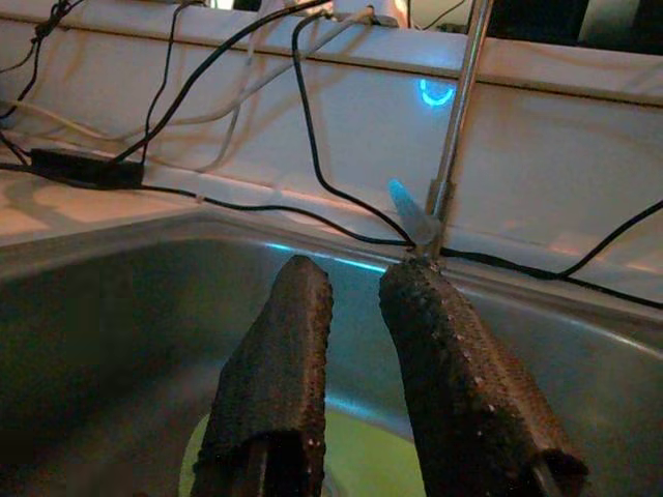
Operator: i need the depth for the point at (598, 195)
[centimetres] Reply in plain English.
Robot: The photo places the point at (598, 195) at a depth of 43.2 centimeters.
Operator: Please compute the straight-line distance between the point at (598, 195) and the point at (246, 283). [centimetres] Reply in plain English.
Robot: The distance from the point at (598, 195) to the point at (246, 283) is 38.1 centimeters.
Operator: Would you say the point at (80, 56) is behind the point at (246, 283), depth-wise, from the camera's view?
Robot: Yes.
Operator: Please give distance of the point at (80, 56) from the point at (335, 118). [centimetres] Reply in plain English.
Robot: In the real scene, the point at (80, 56) and the point at (335, 118) are separated by 37.7 centimeters, point to point.
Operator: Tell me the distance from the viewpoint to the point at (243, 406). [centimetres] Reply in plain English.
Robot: Looking through the camera, the point at (243, 406) is about 6.0 centimeters away.
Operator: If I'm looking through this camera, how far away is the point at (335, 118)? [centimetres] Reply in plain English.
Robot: The camera is separated from the point at (335, 118) by 48.4 centimeters.
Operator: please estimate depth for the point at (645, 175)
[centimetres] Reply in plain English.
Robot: The depth of the point at (645, 175) is 41.6 centimeters.
